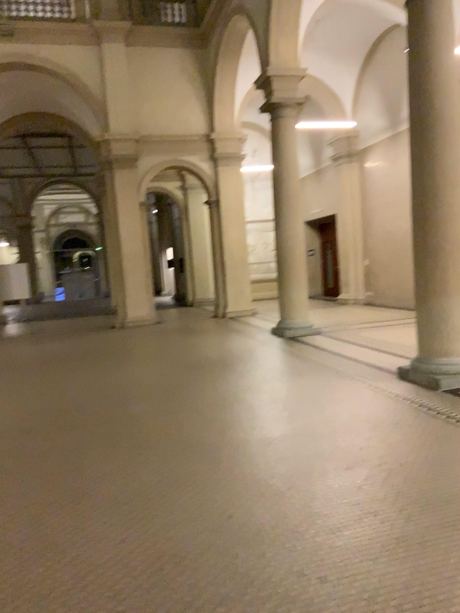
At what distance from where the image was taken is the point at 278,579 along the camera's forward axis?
2266 millimetres

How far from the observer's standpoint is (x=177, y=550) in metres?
2.54

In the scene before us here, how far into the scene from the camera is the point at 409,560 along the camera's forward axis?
92.2 inches

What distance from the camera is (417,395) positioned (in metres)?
4.87

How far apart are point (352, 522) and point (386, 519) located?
18 cm

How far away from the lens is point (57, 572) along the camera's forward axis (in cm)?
241

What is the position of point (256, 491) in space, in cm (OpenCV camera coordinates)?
(17, 118, 314)

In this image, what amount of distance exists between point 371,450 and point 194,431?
1.48 meters

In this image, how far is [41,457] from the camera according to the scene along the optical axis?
3.92m

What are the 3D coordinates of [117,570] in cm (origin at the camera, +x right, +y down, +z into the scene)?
(-53, 127, 240)

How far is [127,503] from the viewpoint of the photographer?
3.08 metres

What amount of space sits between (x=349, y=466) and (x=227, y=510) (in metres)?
0.95

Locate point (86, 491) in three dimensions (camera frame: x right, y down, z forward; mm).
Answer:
(-919, 1231, 3283)

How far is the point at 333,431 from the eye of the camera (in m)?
4.11

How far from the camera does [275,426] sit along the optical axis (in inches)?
170
